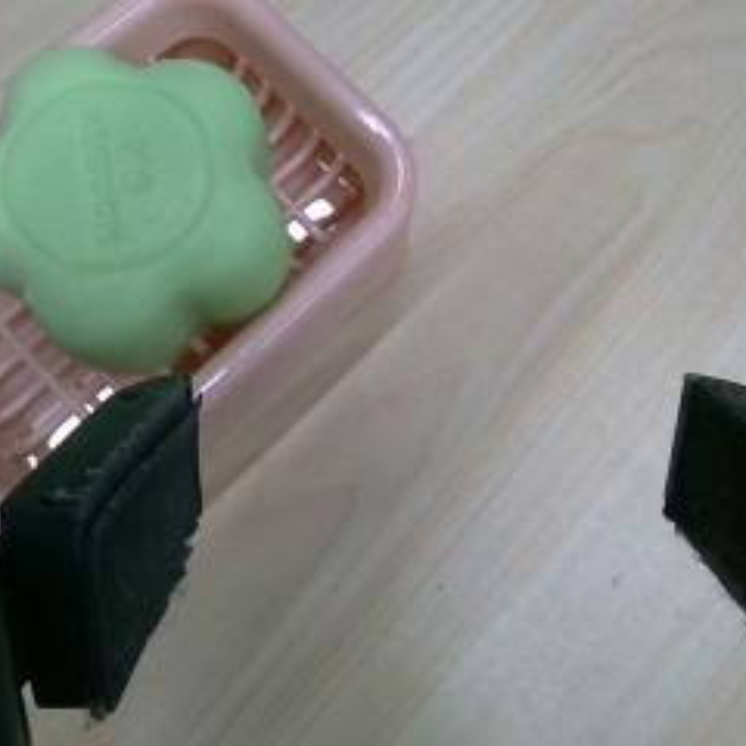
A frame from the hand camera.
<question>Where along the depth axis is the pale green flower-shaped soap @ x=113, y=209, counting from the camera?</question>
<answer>About 12.4 centimetres</answer>
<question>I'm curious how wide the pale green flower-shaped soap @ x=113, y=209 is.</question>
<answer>About 6.3 centimetres</answer>
